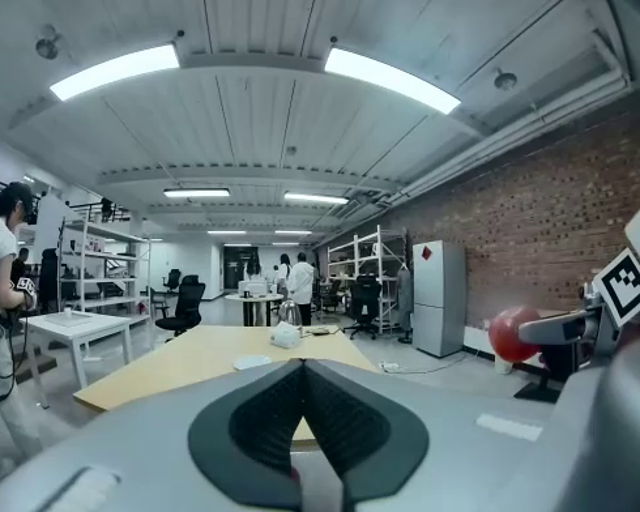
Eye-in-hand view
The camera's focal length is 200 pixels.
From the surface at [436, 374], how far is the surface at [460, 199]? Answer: ~2.37m.
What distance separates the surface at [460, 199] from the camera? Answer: ~2.58m.
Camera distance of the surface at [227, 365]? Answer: ~0.66m.
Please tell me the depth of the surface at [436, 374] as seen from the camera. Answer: ~1.79m.
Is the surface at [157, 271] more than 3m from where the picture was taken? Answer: Yep.
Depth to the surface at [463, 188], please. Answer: ~2.53m.
